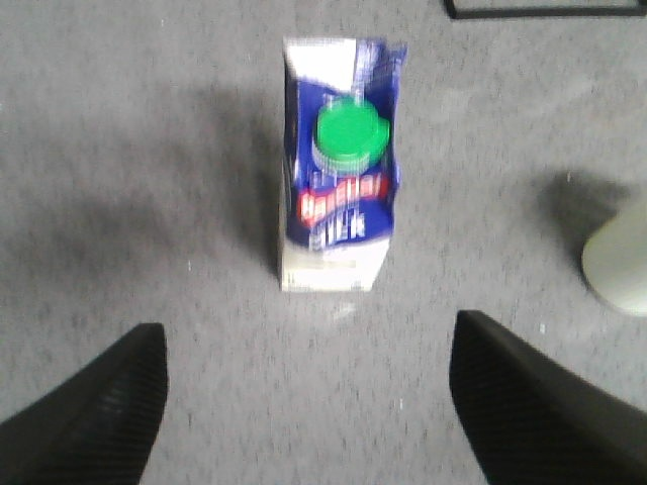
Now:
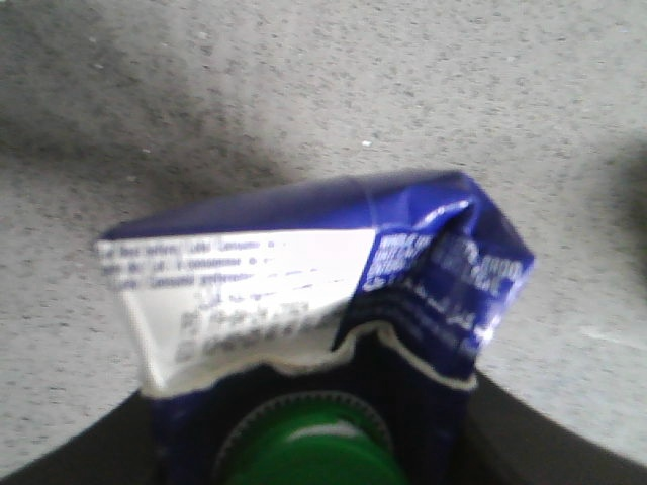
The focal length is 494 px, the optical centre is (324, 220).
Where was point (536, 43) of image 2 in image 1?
[484, 121]
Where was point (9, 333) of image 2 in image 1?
[158, 262]
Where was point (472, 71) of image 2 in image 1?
[444, 134]
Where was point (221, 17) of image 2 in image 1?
hidden
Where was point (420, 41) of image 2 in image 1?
[410, 119]
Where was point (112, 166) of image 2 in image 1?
[228, 176]
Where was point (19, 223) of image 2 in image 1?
[173, 202]
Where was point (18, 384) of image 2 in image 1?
[158, 292]
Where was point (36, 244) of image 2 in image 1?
[181, 214]
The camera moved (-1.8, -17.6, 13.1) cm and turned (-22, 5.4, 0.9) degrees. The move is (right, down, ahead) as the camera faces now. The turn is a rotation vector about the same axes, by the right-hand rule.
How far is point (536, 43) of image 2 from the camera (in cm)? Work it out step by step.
Match in image 1: (484, 121)
Lens distortion: small
Corrected for the turn = (484, 121) rotated by (22, -5.4, -0.9) degrees = (453, -101)
Shift in y = -101 - 43 = -144 px
Pixels from centre = -101 - 220 = -321 px
Depth = (focal length * move down - pixels from centre * move ahead) / shift = (494 * (-17.6) - (-321) * 13.1) / (-144) = (-8694.4 - (-4205.1)) / (-144) = -4489.3 / (-144) = 31.2 cm
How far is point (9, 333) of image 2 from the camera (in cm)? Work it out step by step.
Match in image 1: (158, 262)
Lens distortion: small
Corrected for the turn = (158, 262) rotated by (22, -5.4, -0.9) degrees = (95, 69)
Shift in y = 69 - 333 = -264 px
Pixels from centre = 69 - 220 = -151 px
Depth = (focal length * move down - pixels from centre * move ahead) / shift = (494 * (-17.6) - (-151) * 13.1) / (-264) = (-8694.4 - (-1978.1)) / (-264) = -6716.3 / (-264) = 25.4 cm
